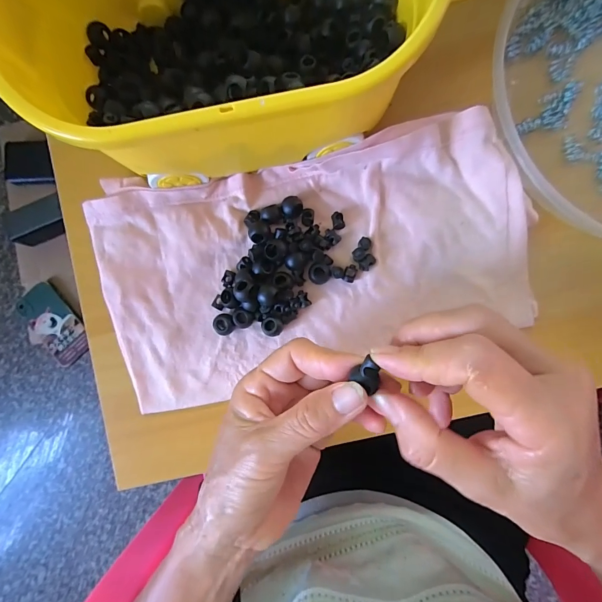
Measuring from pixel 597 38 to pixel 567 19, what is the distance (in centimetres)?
2.5

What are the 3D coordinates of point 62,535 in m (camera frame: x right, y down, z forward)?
(-0.560, 0.551, 0.829)

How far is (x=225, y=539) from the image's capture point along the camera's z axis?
0.600ft

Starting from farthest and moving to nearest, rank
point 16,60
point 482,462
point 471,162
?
point 471,162 → point 16,60 → point 482,462

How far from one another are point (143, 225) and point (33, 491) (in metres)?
0.93

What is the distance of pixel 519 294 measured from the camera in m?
0.25

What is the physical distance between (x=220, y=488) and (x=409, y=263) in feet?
0.61

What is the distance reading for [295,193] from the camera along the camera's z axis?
0.26 metres

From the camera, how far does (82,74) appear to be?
9.39 inches

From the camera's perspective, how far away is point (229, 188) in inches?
10.35

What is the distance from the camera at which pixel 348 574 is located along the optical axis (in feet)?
0.87

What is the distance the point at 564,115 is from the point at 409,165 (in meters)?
0.11

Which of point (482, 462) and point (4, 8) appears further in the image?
point (4, 8)

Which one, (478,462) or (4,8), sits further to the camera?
(4,8)

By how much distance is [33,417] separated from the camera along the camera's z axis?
2.787ft

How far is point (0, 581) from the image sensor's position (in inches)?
32.50

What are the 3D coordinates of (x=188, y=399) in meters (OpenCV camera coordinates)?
(-0.082, 0.072, 0.258)

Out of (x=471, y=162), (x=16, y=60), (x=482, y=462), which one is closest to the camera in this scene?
(x=482, y=462)

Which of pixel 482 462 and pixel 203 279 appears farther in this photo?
pixel 203 279

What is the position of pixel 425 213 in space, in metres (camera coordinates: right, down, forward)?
(0.088, -0.062, 0.250)

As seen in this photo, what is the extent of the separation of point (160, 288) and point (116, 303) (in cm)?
3.3

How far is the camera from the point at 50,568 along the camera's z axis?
32.32 inches

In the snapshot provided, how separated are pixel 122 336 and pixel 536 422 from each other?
0.26 metres
